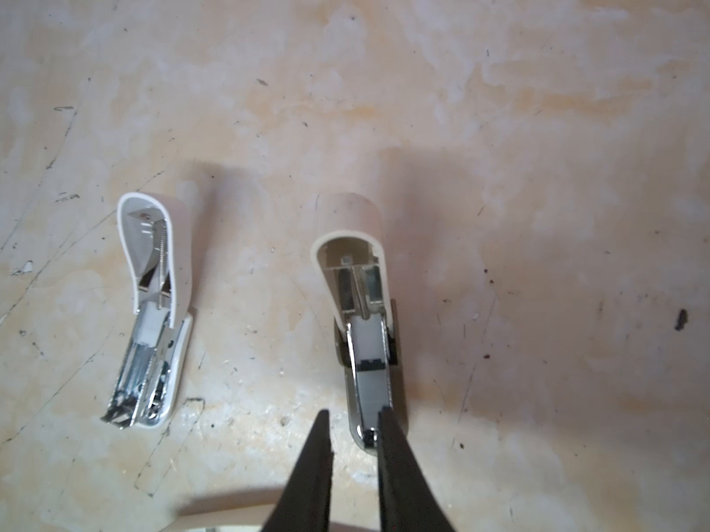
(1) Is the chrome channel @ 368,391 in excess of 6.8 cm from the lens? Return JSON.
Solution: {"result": true}
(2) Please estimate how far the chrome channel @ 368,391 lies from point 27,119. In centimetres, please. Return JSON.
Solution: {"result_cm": 25.0}
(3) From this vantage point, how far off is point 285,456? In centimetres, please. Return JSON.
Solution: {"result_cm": 15.0}
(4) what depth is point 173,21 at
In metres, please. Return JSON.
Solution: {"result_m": 0.169}
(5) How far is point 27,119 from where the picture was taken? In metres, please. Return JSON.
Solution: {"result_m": 0.177}
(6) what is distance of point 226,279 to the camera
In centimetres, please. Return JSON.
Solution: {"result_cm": 15.8}
